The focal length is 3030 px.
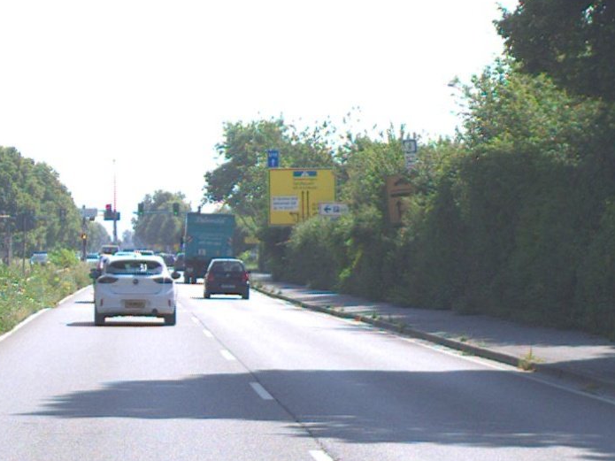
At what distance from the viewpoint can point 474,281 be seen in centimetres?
7813

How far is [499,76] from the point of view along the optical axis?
68458mm

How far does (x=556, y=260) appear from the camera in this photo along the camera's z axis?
2451 inches

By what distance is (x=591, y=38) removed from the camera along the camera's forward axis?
41.0m

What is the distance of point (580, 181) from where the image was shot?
61.7 metres

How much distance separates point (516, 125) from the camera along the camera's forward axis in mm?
66799
